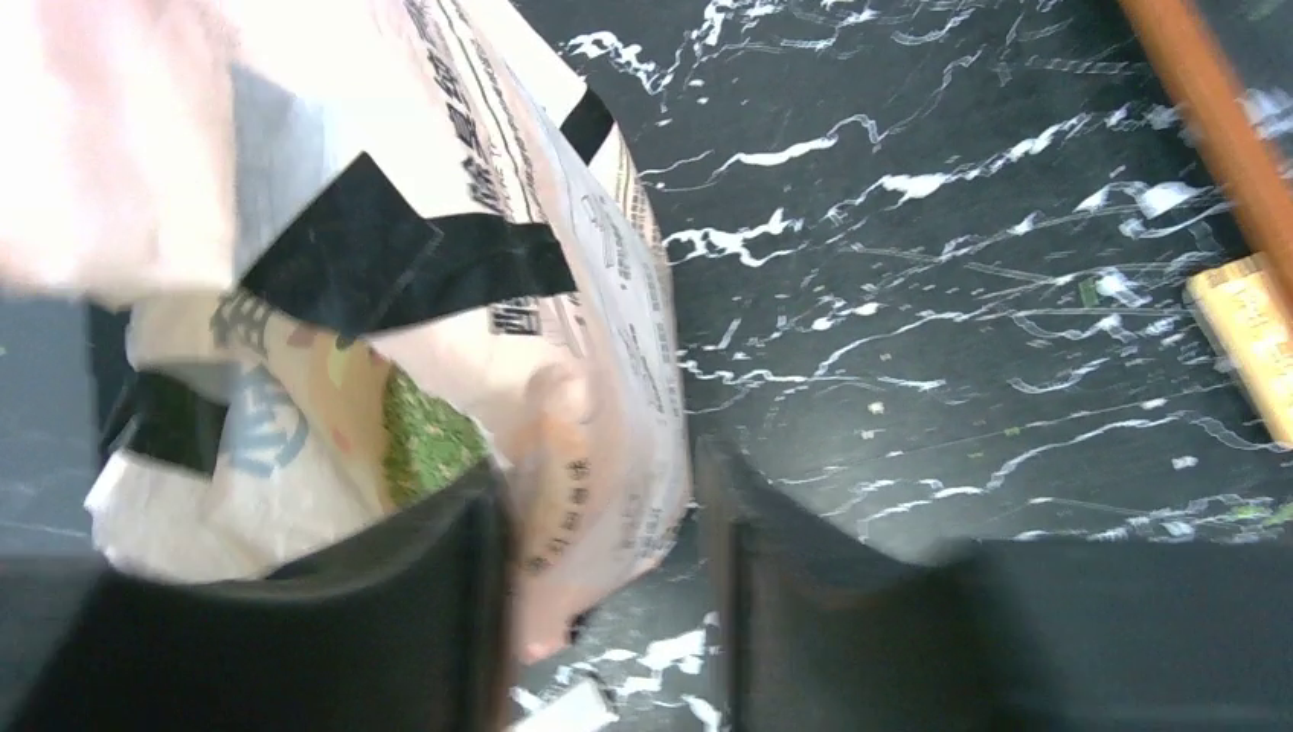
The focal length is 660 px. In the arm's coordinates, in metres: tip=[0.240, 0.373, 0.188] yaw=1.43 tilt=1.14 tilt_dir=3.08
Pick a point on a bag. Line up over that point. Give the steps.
Bag: at (438, 334)
Going straight down, the gripper lands at: (612, 450)
Offset right in the image ≈ -0.021 m
Offset up in the image ≈ 0.015 m
Image right, in the arm's axes = (cos(yaw), sin(yaw)) = (cos(1.43), sin(1.43)) = (0.140, 0.990)
Image up, in the arm's axes = (-sin(yaw), cos(yaw)) = (-0.990, 0.140)
Move = offset right × image right + offset up × image up = -0.021 × (0.140, 0.990) + 0.015 × (-0.990, 0.140) = (-0.018, -0.019) m
Target = tip + move = (0.240, 0.373) + (-0.018, -0.019) = (0.222, 0.354) m
Length of the move = √((-0.018)² + (-0.019)²) = 0.026 m
Lined up already (within 0.02 m)? 0.026 ≥ 0.02, so no
